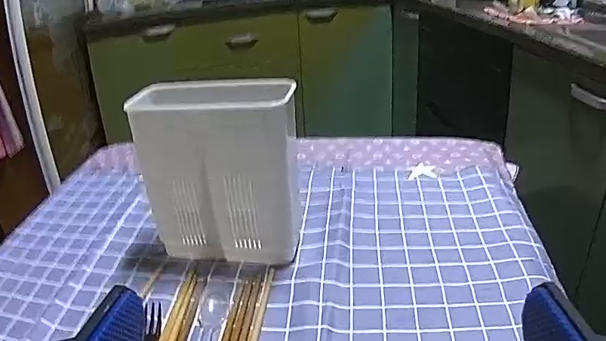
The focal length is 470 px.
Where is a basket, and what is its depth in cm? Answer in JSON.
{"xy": [216, 144], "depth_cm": 37.3}
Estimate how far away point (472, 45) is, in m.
1.28
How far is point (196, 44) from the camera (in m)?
1.78
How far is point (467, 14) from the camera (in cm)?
124.8
